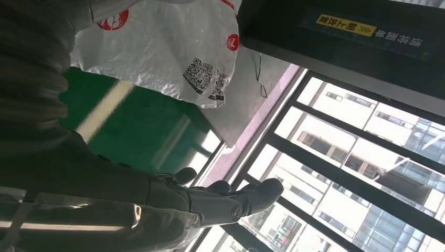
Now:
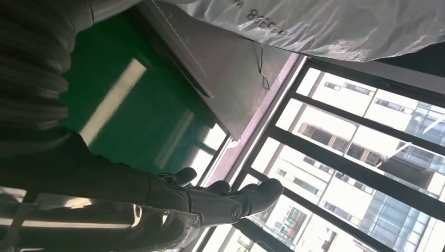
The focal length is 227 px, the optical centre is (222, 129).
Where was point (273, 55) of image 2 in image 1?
[273, 63]
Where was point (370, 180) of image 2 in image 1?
[366, 193]
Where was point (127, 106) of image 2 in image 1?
[119, 109]
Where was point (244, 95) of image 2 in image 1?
[241, 103]
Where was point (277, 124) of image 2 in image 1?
[276, 131]
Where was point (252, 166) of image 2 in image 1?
[249, 172]
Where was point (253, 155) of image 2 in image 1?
[250, 161]
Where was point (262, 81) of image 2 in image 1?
[260, 89]
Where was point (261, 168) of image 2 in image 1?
[257, 175]
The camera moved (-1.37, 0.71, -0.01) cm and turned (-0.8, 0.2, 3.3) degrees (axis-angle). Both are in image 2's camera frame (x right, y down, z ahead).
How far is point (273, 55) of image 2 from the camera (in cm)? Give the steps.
Match in image 1: (273, 63)
Lens distortion: small
With the camera's turn undone = (273, 63) rotated by (0.8, -0.2, -3.3) degrees = (268, 57)
Disparity in x = 268 − 273 = -5 px, too small to triangulate
Depth ≈ 53.6 cm
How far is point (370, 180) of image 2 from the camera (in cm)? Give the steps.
Match in image 1: (366, 193)
Lens distortion: small
With the camera's turn undone = (366, 193) rotated by (0.8, -0.2, -3.3) degrees = (368, 181)
Disparity in x = 368 − 370 = -2 px, too small to triangulate
Depth ≈ 169.7 cm
